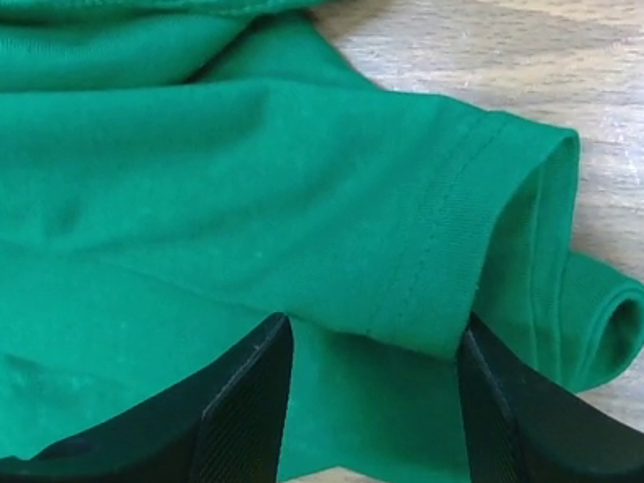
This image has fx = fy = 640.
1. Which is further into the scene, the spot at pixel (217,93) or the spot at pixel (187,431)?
I'd go with the spot at pixel (217,93).
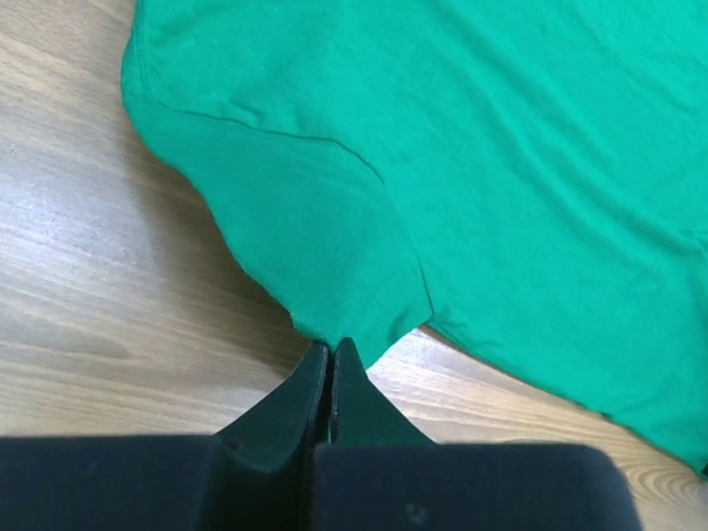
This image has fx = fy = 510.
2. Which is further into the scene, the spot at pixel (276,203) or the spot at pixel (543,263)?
I'd go with the spot at pixel (543,263).
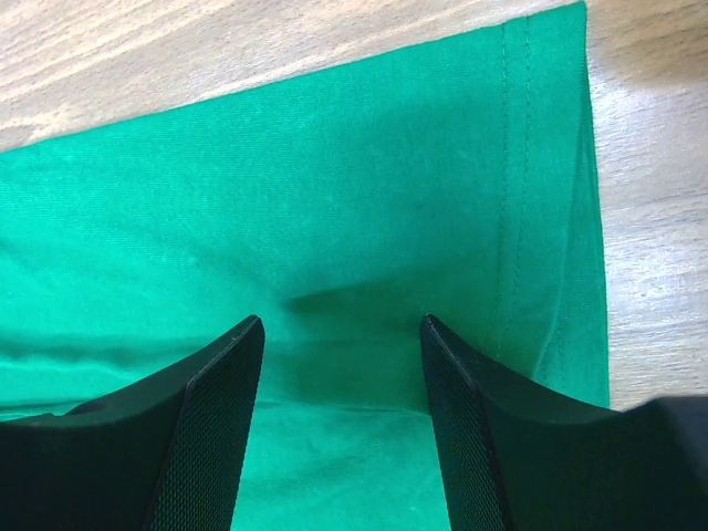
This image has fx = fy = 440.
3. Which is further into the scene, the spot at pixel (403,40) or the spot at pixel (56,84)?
I'd go with the spot at pixel (56,84).
